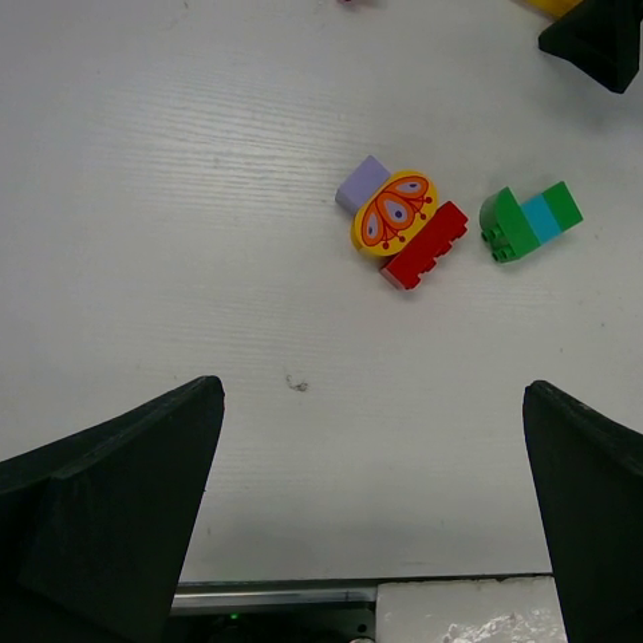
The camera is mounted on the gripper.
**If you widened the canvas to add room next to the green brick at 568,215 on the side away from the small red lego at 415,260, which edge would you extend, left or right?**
right

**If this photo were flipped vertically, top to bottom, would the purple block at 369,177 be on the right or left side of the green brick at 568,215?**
left

